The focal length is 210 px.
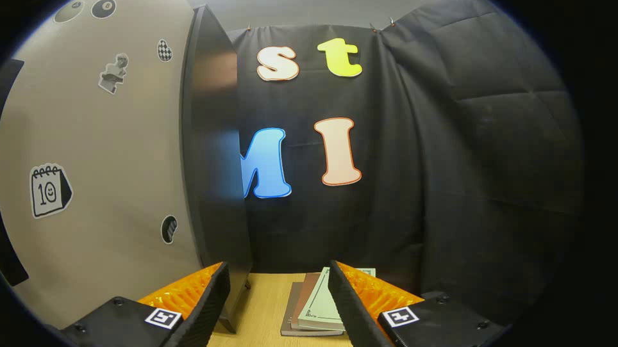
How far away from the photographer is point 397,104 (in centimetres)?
79.7

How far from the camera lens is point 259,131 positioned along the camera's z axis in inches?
31.22

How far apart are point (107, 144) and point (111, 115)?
0.04 m

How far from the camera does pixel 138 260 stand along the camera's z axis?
150mm

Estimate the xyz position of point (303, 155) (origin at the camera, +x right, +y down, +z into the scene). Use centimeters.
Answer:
(-2.1, -8.2, 81.8)

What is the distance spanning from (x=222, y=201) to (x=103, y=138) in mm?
319

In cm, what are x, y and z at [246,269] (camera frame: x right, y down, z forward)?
(-18.3, 33.5, 54.9)

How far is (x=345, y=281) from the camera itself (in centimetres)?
11.0

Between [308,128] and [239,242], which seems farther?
[308,128]

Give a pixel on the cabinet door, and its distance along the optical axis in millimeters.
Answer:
[124, 150], 150 millimeters

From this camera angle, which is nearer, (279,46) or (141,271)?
(141,271)

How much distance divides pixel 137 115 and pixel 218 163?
10.03 inches

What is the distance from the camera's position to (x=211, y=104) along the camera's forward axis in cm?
38.1

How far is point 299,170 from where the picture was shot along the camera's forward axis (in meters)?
0.81

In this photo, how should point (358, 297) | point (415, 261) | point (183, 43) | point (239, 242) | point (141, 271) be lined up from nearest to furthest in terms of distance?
point (358, 297) → point (141, 271) → point (183, 43) → point (239, 242) → point (415, 261)

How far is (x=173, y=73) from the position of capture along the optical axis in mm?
240

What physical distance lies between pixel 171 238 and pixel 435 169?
815mm

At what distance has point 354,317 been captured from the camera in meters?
0.08
